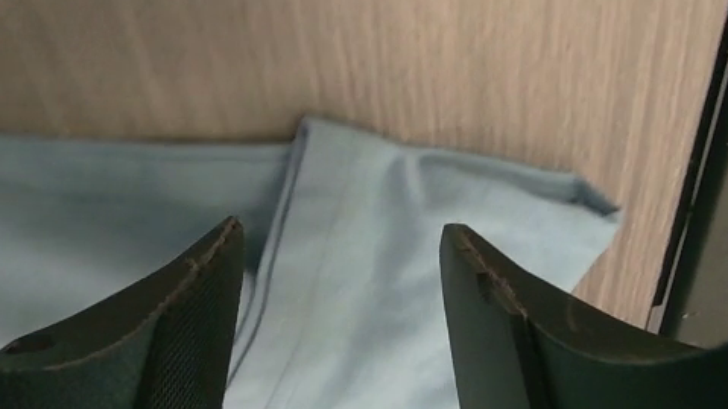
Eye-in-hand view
Question: What direction, left or right, puts the gripper in line with the cloth at (2,233)?
Answer: Left.

Question: How far ahead of the fingertips, in the direction they point, is the cloth at (2,233) in metres?
Answer: 0.025 metres.

